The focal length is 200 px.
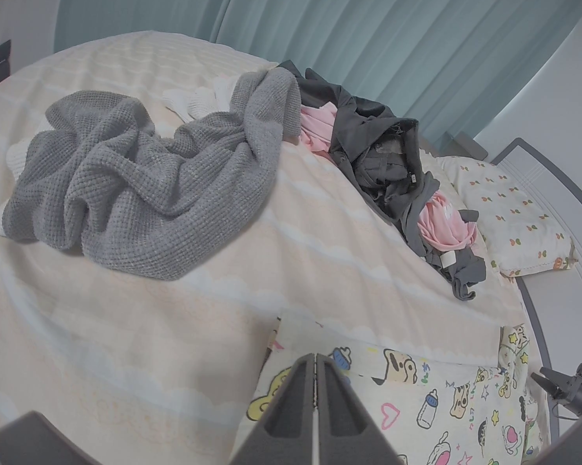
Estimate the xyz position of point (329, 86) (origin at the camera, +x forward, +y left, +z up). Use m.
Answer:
(0.300, -0.058, 0.247)

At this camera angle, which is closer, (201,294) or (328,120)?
(201,294)

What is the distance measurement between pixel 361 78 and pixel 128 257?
1.288m

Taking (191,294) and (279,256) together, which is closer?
(191,294)

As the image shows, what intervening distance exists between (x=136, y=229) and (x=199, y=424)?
0.115m

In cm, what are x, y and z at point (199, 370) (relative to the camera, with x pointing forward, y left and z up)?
(9.5, 5.4, -7.6)

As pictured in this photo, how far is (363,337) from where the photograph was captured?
0.147 meters

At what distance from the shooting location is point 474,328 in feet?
0.701

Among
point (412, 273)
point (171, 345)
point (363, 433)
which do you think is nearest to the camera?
point (363, 433)

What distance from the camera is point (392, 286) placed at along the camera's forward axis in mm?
199

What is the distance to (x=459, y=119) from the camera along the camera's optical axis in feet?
3.189

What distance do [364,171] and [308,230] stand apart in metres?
0.137

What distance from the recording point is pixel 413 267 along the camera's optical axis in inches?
9.26

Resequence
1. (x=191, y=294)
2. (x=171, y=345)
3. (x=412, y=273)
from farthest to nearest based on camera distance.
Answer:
(x=412, y=273) > (x=191, y=294) > (x=171, y=345)

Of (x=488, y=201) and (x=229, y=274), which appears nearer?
(x=229, y=274)

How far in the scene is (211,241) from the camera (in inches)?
5.30

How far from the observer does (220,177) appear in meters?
0.138

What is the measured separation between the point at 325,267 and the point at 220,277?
0.295ft

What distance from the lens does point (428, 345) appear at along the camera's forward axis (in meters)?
0.165

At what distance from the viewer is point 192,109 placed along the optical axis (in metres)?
0.221

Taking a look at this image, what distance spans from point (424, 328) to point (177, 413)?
0.233m

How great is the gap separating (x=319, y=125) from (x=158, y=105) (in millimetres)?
236

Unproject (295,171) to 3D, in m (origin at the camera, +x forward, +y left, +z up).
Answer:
(0.255, -0.005, 0.078)
